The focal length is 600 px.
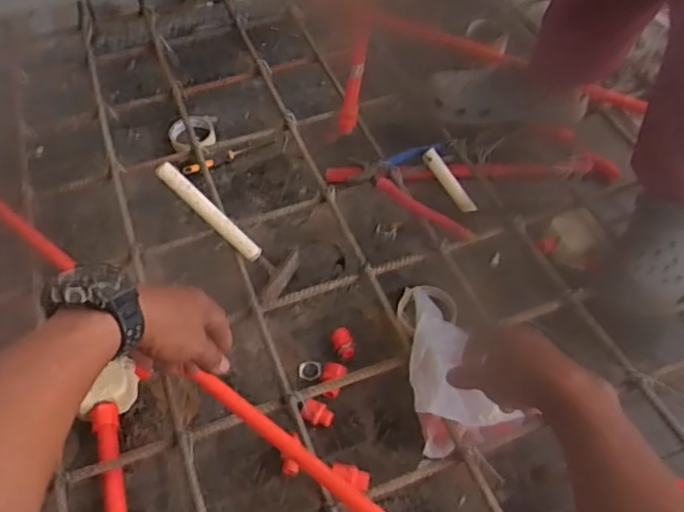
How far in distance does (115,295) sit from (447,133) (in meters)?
0.807

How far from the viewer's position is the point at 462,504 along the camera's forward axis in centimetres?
77.7

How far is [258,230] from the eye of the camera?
104.5cm

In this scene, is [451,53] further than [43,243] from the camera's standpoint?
Yes

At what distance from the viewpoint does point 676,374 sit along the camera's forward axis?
876 mm

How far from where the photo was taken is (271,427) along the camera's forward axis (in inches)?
28.34

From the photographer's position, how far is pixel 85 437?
2.725 feet

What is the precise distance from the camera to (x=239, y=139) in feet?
3.817

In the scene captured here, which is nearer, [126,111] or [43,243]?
[43,243]

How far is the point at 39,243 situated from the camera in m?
0.938

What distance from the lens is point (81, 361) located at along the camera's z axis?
39.3cm

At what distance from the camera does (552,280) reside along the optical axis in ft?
3.012

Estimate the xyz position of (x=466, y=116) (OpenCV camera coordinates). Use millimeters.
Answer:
(227, -255, 1103)

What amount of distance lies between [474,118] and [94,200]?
2.286ft

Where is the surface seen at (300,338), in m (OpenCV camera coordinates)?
(-0.062, 0.124, 0.910)

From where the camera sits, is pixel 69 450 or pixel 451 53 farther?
pixel 451 53

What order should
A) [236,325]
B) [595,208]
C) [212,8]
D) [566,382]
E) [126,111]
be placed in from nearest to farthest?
[566,382] → [236,325] → [595,208] → [126,111] → [212,8]

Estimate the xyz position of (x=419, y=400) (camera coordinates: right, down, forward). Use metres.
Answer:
(0.096, 0.179, 0.751)

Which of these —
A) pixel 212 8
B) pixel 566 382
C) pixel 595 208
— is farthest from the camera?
pixel 212 8

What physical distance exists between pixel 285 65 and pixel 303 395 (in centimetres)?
77.1

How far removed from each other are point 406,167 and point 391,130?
241 mm

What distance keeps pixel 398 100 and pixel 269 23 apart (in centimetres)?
36.4

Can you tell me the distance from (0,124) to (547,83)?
100.4 centimetres
